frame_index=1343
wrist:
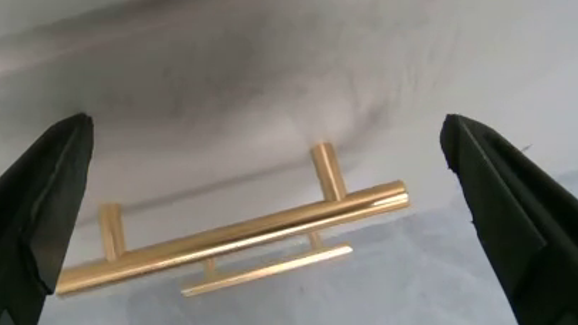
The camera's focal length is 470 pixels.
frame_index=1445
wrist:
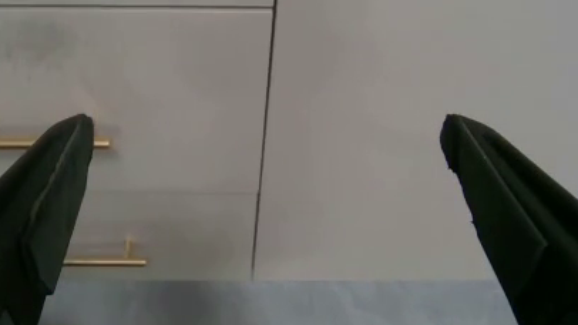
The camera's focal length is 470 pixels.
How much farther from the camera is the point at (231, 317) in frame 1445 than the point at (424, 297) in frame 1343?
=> 0.099 m
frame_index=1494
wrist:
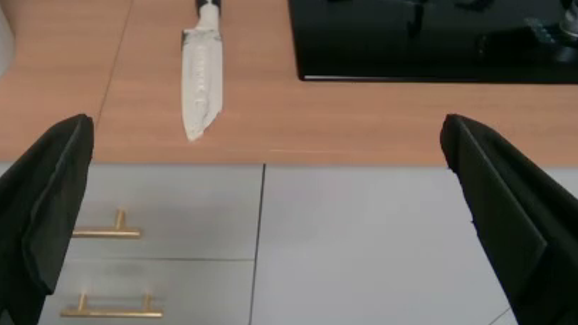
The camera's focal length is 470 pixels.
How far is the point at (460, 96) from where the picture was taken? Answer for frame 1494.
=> approx. 0.510 m
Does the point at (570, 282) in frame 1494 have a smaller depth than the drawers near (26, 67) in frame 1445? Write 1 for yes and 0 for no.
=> 1
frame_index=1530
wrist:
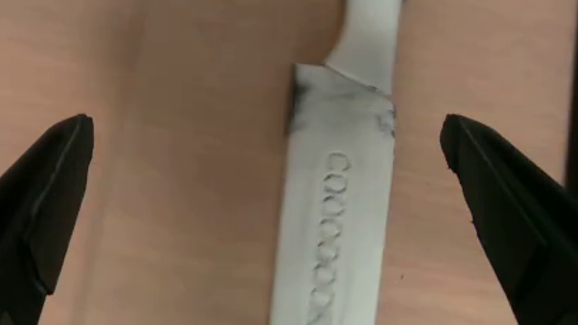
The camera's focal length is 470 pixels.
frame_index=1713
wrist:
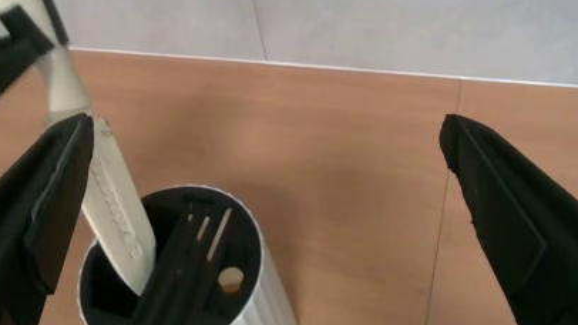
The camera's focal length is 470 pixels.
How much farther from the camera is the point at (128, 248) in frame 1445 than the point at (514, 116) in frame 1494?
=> 0.085 m
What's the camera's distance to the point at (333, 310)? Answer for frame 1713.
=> approx. 0.539 m
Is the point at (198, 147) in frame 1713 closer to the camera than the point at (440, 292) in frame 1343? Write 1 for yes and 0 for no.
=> 0
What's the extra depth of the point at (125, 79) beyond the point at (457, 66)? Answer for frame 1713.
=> approx. 0.171 m
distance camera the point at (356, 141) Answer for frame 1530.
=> approx. 0.225 m
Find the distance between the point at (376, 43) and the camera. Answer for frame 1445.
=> approx. 0.366 m
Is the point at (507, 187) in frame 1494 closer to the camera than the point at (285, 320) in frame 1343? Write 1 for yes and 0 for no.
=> 1
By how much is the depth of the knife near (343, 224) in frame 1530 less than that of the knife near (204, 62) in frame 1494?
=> 0.257 m
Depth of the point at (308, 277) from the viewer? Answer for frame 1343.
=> approx. 0.648 m
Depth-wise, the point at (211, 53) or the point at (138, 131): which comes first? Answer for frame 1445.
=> the point at (211, 53)
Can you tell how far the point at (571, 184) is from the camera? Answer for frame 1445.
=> approx. 0.568 m
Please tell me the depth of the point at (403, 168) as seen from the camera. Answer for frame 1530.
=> approx. 0.242 m
